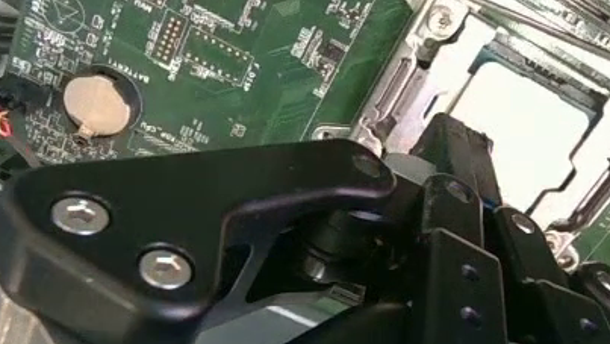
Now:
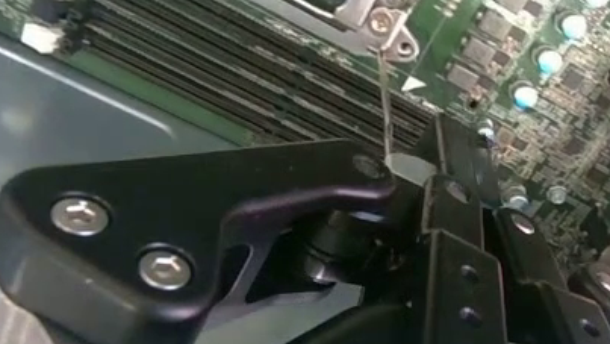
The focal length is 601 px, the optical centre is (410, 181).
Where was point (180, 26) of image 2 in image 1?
hidden
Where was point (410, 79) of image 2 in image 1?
hidden
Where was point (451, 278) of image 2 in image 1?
on the gripper
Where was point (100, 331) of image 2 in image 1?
on the gripper
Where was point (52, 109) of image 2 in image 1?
hidden
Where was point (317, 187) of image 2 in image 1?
on the gripper
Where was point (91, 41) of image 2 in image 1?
hidden
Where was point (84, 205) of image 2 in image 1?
on the gripper
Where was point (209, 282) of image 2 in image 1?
on the gripper
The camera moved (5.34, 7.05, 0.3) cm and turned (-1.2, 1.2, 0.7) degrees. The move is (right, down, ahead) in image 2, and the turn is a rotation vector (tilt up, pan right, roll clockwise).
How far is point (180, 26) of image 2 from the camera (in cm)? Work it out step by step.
Match in image 1: hidden, so can't triangulate
Estimated depth: about 20.7 cm
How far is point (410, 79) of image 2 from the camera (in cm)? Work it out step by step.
Match in image 1: hidden, so can't triangulate
Estimated depth: about 22.0 cm
